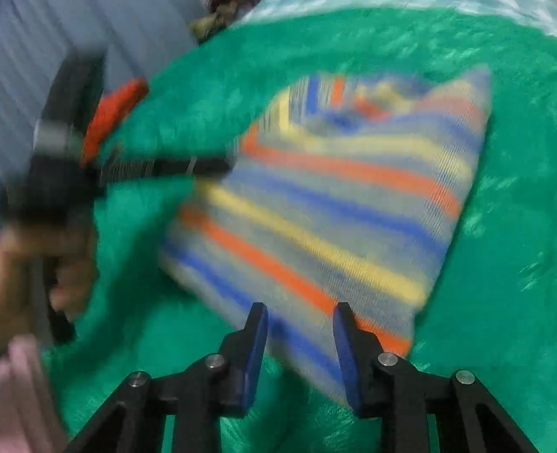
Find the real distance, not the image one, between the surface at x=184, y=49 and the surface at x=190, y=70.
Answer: Roughly 147.4 centimetres.
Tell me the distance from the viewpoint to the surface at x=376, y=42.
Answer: Depth: 30.9 centimetres.
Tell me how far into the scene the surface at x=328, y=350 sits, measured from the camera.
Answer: Maybe 9.6 centimetres.
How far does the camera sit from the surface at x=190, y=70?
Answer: Looks like 58.8 centimetres.
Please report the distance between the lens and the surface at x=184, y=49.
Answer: Around 158.7 centimetres.
